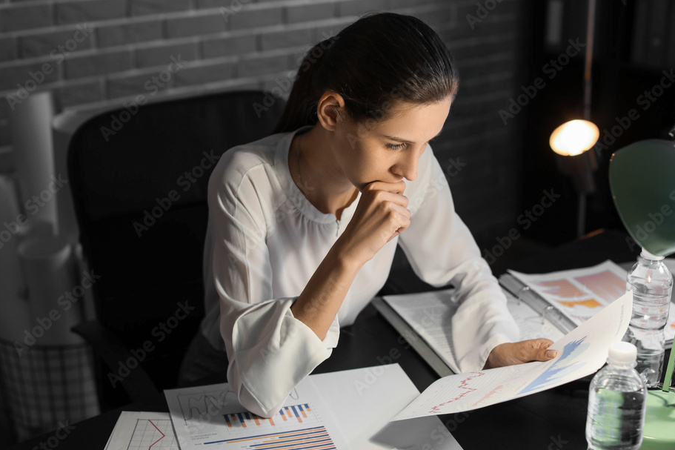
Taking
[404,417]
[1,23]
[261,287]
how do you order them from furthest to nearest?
[1,23], [261,287], [404,417]

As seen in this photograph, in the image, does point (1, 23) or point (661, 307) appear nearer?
point (661, 307)

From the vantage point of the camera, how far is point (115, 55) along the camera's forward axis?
7.42 feet

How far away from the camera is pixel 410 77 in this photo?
3.68 ft

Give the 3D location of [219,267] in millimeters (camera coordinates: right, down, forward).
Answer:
(-195, 71, 1208)

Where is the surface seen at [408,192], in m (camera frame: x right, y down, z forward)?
(0.14, -0.06, 1.44)

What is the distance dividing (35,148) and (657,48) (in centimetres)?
217

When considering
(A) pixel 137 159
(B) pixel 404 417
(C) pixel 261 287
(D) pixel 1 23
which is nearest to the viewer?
(B) pixel 404 417

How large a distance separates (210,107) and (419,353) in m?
0.69

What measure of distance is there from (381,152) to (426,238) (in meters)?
0.33

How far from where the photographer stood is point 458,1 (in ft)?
9.65

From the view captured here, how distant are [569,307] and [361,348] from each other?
1.31 feet

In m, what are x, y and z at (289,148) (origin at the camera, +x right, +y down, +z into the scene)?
(-0.09, -0.14, 1.35)

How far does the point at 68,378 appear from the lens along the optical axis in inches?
85.3

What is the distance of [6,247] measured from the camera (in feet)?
6.75

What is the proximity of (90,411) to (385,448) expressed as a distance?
1.37 m

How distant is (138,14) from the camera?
2.26 m

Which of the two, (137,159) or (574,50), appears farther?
(574,50)

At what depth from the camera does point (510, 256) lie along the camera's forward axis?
3185 mm

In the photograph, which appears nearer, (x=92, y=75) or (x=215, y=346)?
(x=215, y=346)

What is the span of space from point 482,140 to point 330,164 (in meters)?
2.02

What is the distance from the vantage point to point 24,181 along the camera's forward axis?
2056mm

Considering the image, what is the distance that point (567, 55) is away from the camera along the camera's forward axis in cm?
297
